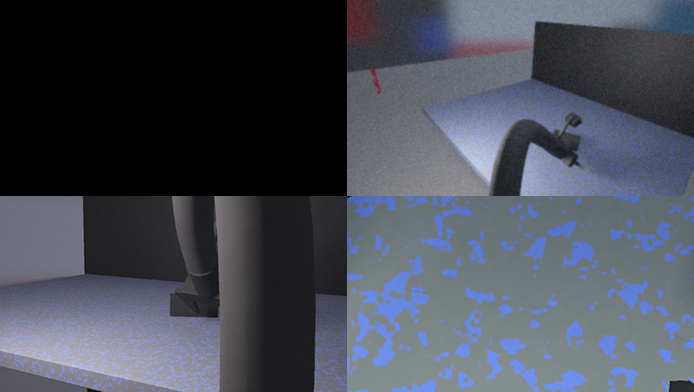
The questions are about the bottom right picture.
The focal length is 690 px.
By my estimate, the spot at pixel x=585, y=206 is 21.9 centimeters from the camera.
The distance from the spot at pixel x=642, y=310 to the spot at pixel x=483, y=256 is 5.0 centimeters.
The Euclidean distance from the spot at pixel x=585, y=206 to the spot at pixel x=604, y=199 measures 0.7 centimeters.
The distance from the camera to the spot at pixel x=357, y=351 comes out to 19.9 centimeters.
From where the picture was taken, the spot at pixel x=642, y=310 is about 20.7 centimeters away.
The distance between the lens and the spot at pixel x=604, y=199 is 22.0 centimeters.
